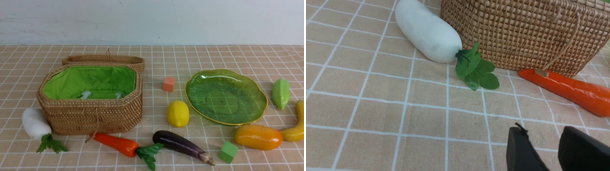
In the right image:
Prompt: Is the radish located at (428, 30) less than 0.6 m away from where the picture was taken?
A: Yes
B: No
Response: A

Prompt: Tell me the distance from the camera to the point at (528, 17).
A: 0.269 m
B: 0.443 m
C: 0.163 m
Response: A

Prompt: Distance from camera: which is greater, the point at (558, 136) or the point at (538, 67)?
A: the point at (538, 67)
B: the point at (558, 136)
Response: A

